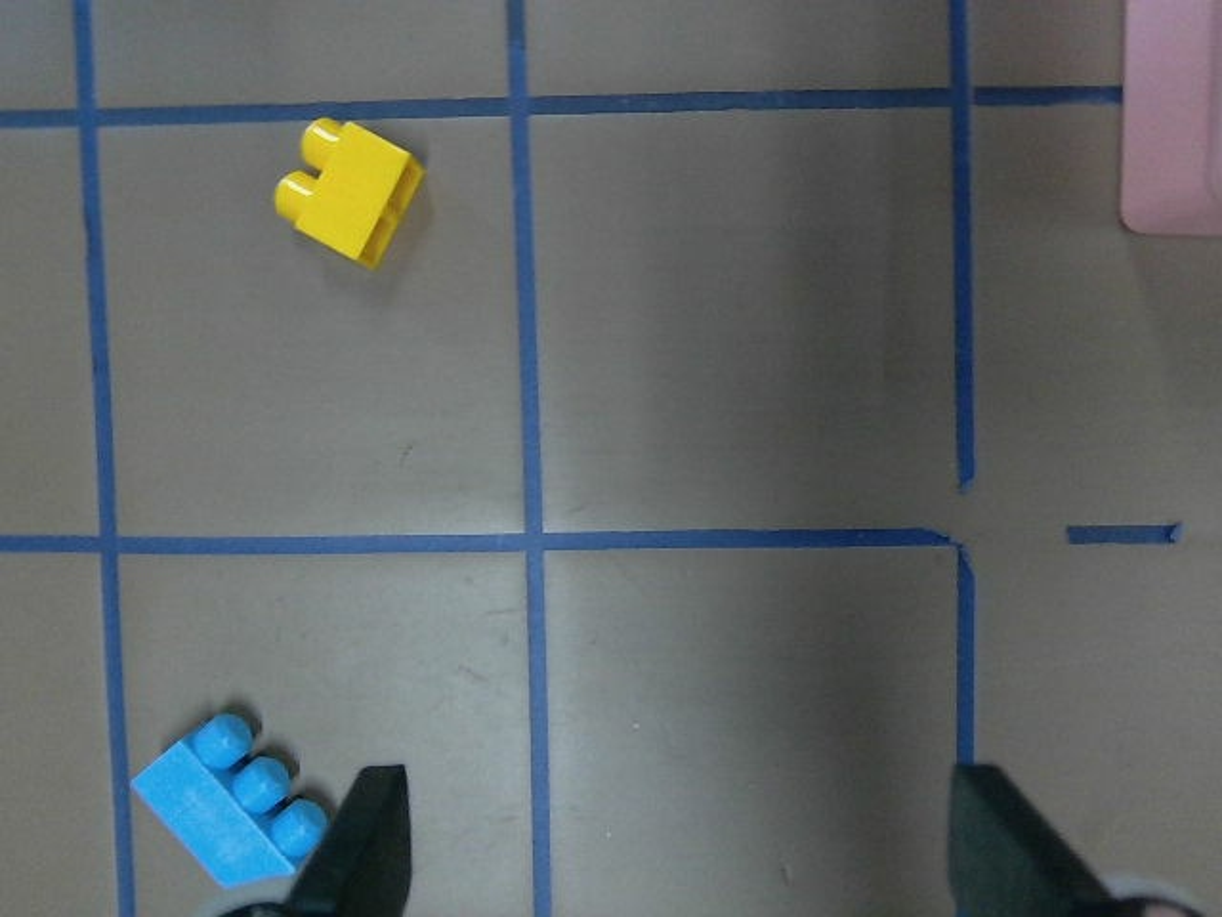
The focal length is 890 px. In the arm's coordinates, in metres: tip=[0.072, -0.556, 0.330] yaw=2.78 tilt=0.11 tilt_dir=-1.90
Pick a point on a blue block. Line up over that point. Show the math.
Blue block: at (218, 801)
Where the gripper would land: (646, 562)
Offset right in the picture ≈ -0.234 m
Offset up in the picture ≈ -0.120 m
Picture right, in the arm's axes = (cos(yaw), sin(yaw)) = (cos(2.78), sin(2.78)) = (-0.935, 0.354)
Picture up, in the arm's axes = (-sin(yaw), cos(yaw)) = (-0.354, -0.935)
Move = offset right × picture right + offset up × picture up = -0.234 × (-0.935, 0.354) + (-0.120) × (-0.354, -0.935) = (0.261, 0.029) m
Goal = tip + move = (0.072, -0.556) + (0.261, 0.029) = (0.333, -0.527) m
Length of the move = √(0.261² + 0.029²) = 0.263 m
Lined up to begin with (within 0.02 m)? 0.263 ≥ 0.02, so no
